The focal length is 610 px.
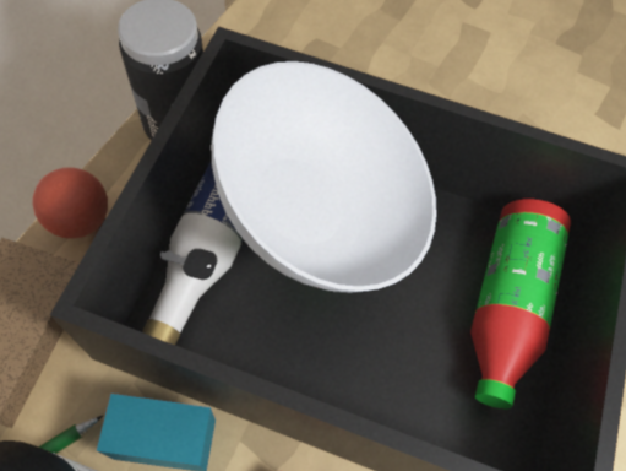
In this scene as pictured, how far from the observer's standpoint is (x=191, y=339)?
21.53 inches

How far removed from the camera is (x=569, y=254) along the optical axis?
24.16 inches

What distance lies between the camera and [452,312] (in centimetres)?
57.7

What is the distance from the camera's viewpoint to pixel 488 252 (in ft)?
1.996

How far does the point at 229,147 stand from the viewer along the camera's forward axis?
18.35 inches

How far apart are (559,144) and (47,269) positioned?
1.503 ft

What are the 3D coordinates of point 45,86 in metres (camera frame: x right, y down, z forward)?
(-0.439, -0.244, 0.994)

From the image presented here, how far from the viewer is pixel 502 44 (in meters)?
0.739

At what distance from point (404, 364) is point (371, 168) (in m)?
0.179

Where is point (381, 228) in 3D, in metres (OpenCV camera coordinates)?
(0.058, -0.006, 0.513)

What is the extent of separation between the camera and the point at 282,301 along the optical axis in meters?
0.570

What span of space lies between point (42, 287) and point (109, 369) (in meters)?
0.093

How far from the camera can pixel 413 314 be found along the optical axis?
0.573 meters

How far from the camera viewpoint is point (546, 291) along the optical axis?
529mm

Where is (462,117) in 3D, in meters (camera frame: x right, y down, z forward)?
(0.130, -0.103, 0.537)
